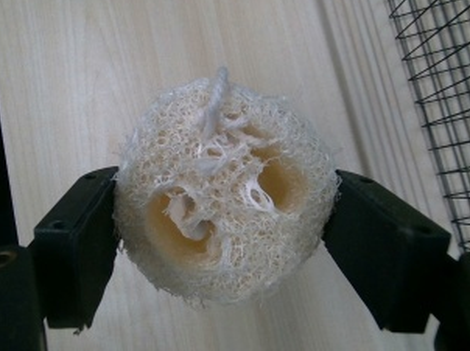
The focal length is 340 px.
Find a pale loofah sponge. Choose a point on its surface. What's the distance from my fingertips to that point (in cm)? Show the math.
Where the fingertips would meet: pixel (216, 184), depth ≈ 11.2 cm
Pale loofah sponge: pixel (227, 180), depth ≈ 7.6 cm
Forward = object depth − fingertip depth = 7.6 − 11.2 = -3.6 cm
Right of the fingertips ≈ 0.0 cm
Down from the fingertips ≈ -0.3 cm
Distance = √(forward² + right² + down²) = √((-3.6)² + 0.0² + (-0.3)²) = 3.6 cm
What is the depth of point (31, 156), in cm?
20.7
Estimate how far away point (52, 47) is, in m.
0.214
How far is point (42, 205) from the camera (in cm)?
20.3
